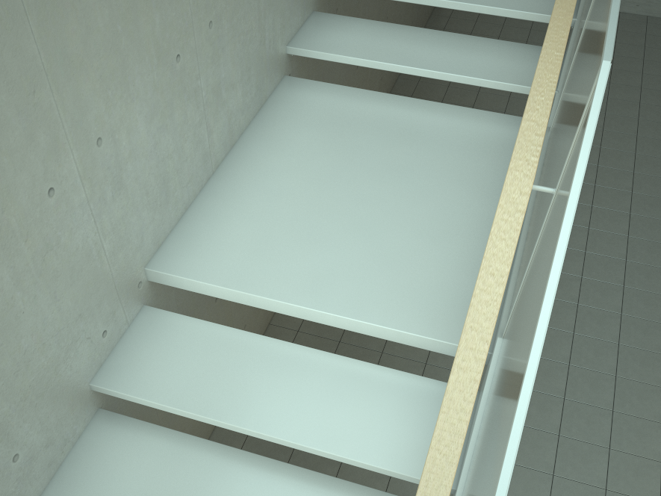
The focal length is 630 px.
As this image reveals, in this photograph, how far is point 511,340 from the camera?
2.03 m

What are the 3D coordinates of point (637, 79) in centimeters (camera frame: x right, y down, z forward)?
(329, -171, 773)

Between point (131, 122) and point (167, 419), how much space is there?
1521 mm

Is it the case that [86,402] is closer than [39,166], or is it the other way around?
[39,166]

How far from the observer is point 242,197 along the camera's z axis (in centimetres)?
323

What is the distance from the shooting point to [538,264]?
1938 mm

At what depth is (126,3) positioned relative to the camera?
2.46m

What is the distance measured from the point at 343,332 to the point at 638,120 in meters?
4.22

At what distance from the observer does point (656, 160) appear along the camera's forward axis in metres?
6.55

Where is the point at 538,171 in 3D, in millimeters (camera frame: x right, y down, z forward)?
(1001, -343, 3322)

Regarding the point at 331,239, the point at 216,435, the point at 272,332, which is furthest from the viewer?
the point at 272,332

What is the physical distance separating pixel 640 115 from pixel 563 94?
431cm

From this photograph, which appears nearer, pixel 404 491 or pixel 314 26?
pixel 404 491

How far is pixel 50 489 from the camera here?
228cm

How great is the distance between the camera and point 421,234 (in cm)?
304

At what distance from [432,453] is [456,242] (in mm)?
1601

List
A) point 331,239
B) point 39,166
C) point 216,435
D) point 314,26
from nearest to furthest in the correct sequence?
point 39,166 < point 331,239 < point 216,435 < point 314,26

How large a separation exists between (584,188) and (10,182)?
531 cm

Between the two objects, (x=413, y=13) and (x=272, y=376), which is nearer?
(x=272, y=376)

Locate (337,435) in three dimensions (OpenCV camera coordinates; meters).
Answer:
(0.03, 0.70, 2.34)

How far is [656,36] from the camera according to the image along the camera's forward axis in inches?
335

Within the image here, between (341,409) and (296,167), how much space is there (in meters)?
1.42

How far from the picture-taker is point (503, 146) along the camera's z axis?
3613 millimetres
